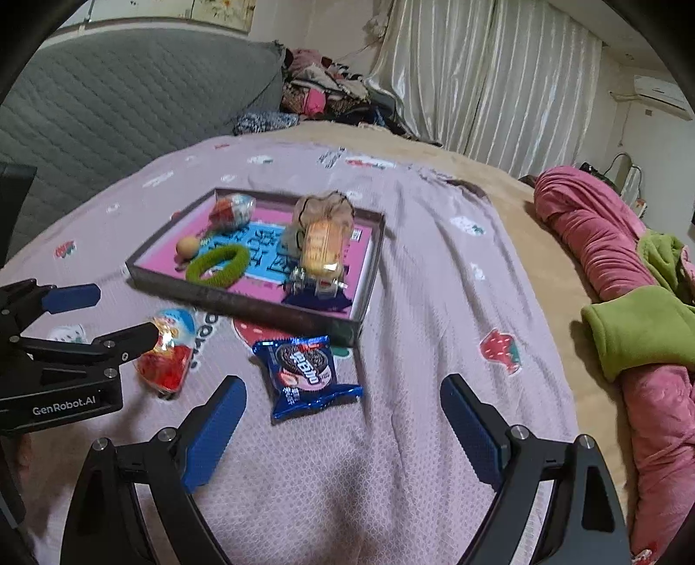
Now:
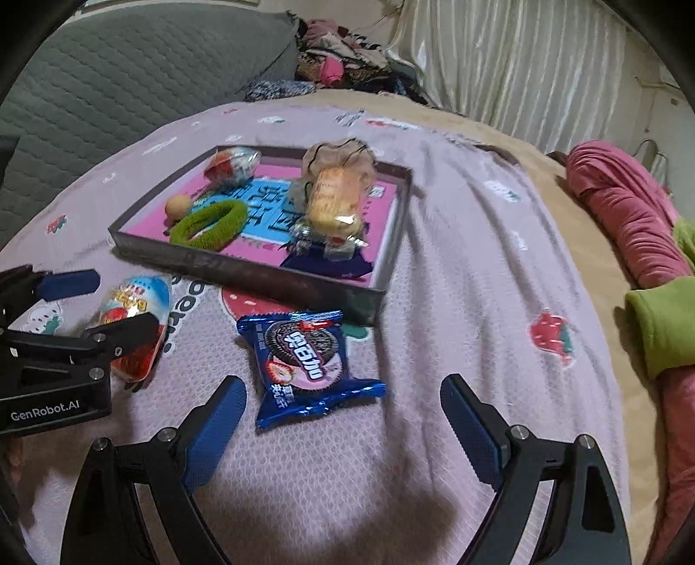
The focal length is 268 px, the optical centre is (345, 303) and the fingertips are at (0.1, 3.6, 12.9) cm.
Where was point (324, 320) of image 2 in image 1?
[317, 343]
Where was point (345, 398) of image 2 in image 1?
[334, 397]
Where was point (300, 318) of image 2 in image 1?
[299, 342]
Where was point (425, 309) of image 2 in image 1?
[392, 334]
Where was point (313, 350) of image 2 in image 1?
[311, 364]
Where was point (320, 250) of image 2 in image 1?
[311, 290]
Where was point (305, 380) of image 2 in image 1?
[306, 384]
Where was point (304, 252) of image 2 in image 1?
[299, 292]
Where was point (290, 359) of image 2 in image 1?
[295, 370]
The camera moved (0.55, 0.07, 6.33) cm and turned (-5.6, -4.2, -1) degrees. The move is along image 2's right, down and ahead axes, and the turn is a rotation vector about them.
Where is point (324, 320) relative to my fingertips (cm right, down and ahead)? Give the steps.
Same point in image 1: (317, 343)
Lens distortion: small
With the camera's turn undone = (317, 343) rotated by (5.6, 4.2, 1) degrees = (336, 316)
Disparity in x = 336 - 324 = 12 px
Pixels from centre = 336 - 345 = -9 px
Depth = (focal length · move right - pixels from centre · move ahead) / disparity = (268 · 0.55 - (-9) · 6.33) / 12 = (147.4 - (-56.97)) / 12 = 204.37 / 12 = 17.0 cm
Right of the camera = (x - centre x) · depth / focal length = (324 - 345) · 17.0 / 268 = -1.3 cm
Down from the camera = (y - centre y) · depth / focal length = (320 - 303) · 17.0 / 268 = 1.1 cm
From the fingertips = (right, down, depth) - fingertips = (-1.3, 1.1, 17.0) - (0.1, 3.6, 12.9) = (-1.4, -2.5, 4.1) cm
Would the fingertips close on that exact spot? no
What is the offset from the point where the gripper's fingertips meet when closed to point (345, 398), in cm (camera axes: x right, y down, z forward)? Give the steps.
Same point in image 1: (334, 397)
Lens distortion: small
With the camera's turn undone = (334, 397) rotated by (5.6, 4.2, 1) degrees = (352, 368)
Disparity in y = 368 - 398 = -30 px
Pixels from centre = 368 - 303 = 65 px
Depth = (focal length · move down - pixels from centre · move ahead) / disparity = (268 · 0.07 - 65 · 6.33) / (-30) = (18.76 - 411.45) / (-30) = -392.69 / (-30) = 13.1 cm
Right of the camera ≈ 0.0 cm
Down from the camera ≈ 4.8 cm
From the fingertips = (right, down, depth) - fingertips = (0.0, 4.8, 13.1) - (0.1, 3.6, 12.9) = (-0.1, 1.2, 0.2) cm
Would the fingertips close on that exact spot? maybe
